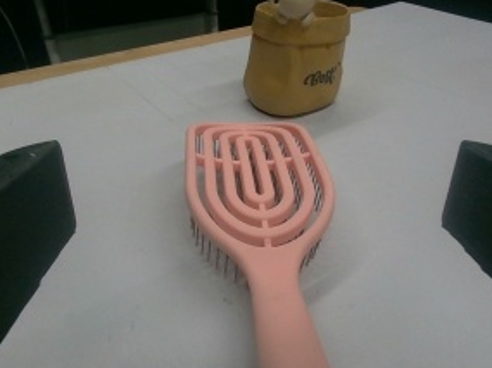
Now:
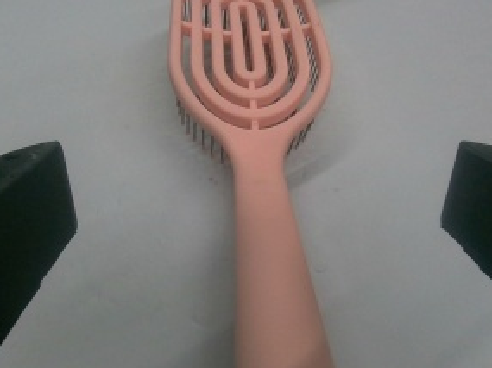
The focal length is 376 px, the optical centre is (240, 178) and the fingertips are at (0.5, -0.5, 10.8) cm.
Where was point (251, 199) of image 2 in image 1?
[270, 315]
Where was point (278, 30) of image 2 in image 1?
[282, 159]
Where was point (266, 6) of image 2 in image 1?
[268, 139]
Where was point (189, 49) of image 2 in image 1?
[203, 176]
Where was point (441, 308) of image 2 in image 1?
out of view
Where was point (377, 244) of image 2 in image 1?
[402, 362]
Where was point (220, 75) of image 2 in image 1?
[232, 198]
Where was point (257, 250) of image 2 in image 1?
out of view
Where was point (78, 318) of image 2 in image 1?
out of view
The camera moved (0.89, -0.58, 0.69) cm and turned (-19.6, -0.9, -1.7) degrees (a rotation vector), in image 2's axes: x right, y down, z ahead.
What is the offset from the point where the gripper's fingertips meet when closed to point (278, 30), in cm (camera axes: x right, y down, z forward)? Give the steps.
Same point in image 1: (282, 159)
Lens distortion: small
Corrected for the turn = (282, 159) rotated by (19.6, 0.9, 1.7) degrees = (294, 24)
Shift in x = 294 − 278 = 16 px
Pixels from centre = 294 − 240 = 54 px
Depth = (focal length × move right − pixels from centre × move ahead) ÷ shift = (376 × 0.89 − 54 × 0.69) ÷ 16 = (334.64 − 37.26) ÷ 16 = 297.38 ÷ 16 = 18.6 cm
Right of the camera = (x − centre x) × depth ÷ focal length = (278 − 240) × 18.6 ÷ 376 = 1.9 cm
Down from the camera = (y − centre y) × depth ÷ focal length = (30 − 178) × 18.6 ÷ 376 = -7.3 cm
Offset = (right, down, depth) − fingertips = (1.9, -7.3, 18.6) − (0.5, -0.5, 10.8) = (1.4, -6.8, 7.8) cm
Between the fingers? no
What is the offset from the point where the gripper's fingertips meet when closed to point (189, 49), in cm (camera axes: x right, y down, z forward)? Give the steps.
Same point in image 1: (203, 176)
Lens distortion: small
Corrected for the turn = (203, 176) rotated by (19.6, 0.9, 1.7) degrees = (209, 41)
Shift in x = 209 − 189 = 20 px
Pixels from centre = 209 − 240 = -31 px
Depth = (focal length × move right − pixels from centre × move ahead) ÷ shift = (376 × 0.89 − (-31) × 0.69) ÷ 20 = (334.64 − (-21.39)) ÷ 20 = 356.03 ÷ 20 = 17.8 cm
Right of the camera = (x − centre x) × depth ÷ focal length = (189 − 240) × 17.8 ÷ 376 = -2.4 cm
Down from the camera = (y − centre y) × depth ÷ focal length = (49 − 178) × 17.8 ÷ 376 = -6.1 cm
Offset = (right, down, depth) − fingertips = (-2.4, -6.1, 17.8) − (0.5, -0.5, 10.8) = (-2.9, -5.6, 7.0) cm
Between the fingers? no
